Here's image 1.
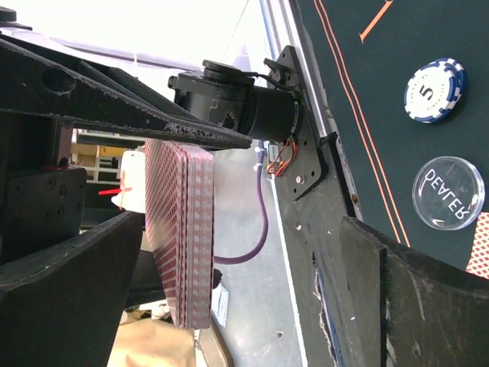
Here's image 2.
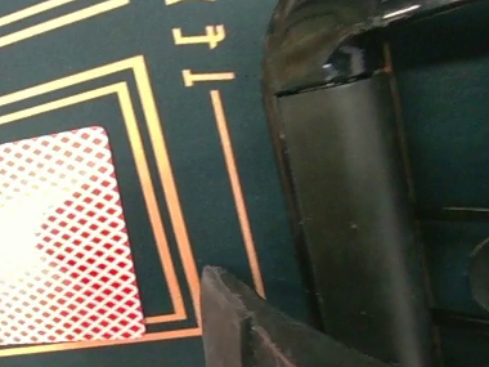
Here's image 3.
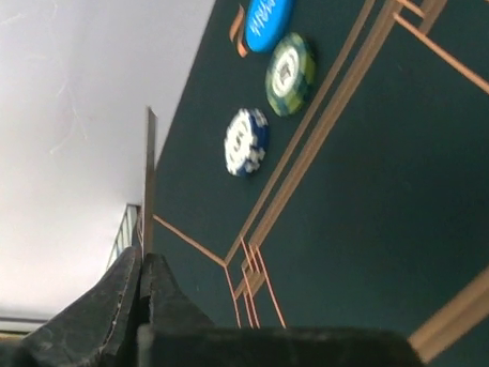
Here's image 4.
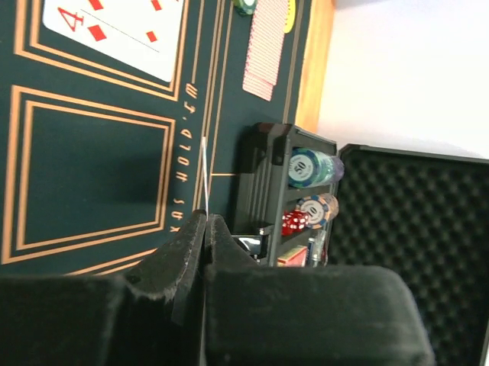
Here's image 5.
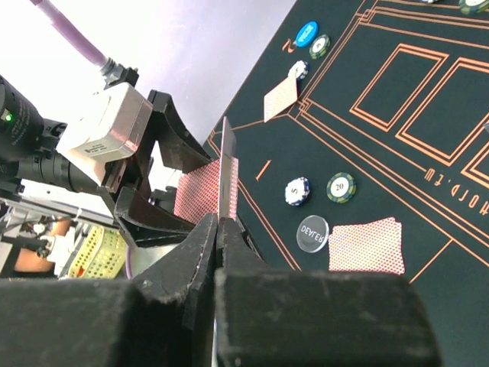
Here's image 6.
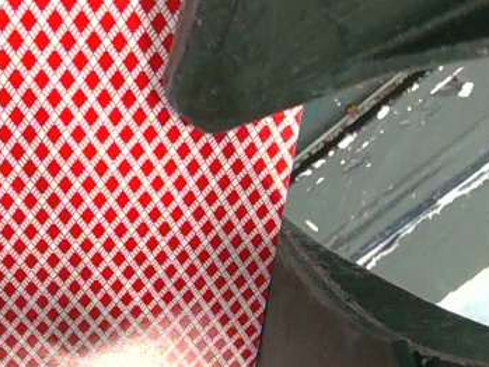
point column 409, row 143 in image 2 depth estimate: 138 mm
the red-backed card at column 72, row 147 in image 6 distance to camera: 97 mm
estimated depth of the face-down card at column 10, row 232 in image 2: 154 mm
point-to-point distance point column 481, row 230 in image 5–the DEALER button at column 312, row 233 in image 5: 189 mm
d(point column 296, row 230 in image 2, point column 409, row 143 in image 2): 33 mm
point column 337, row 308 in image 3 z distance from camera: 204 mm
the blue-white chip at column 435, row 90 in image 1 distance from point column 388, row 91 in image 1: 60 mm
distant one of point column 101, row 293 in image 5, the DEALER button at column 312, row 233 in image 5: the DEALER button at column 312, row 233 in image 5
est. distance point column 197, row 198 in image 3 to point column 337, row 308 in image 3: 194 mm
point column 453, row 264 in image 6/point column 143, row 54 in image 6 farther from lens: point column 453, row 264 in image 6
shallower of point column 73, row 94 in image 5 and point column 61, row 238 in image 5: point column 73, row 94 in image 5
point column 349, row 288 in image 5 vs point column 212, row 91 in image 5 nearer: point column 349, row 288 in image 5
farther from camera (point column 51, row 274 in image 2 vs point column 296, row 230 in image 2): point column 51, row 274 in image 2
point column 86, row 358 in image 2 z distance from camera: 160 mm
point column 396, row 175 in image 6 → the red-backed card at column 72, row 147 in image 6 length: 274 mm
